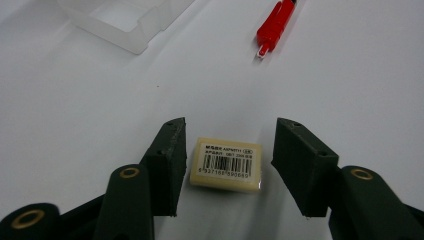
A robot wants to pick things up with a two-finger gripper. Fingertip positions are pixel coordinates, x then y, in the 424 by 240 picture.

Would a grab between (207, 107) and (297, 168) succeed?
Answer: No

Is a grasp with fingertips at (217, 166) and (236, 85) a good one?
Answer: No

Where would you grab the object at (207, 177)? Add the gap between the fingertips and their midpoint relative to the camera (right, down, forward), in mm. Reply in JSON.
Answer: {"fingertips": [[223, 216], [229, 128]], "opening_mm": 46, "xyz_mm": [7, 25, 113]}

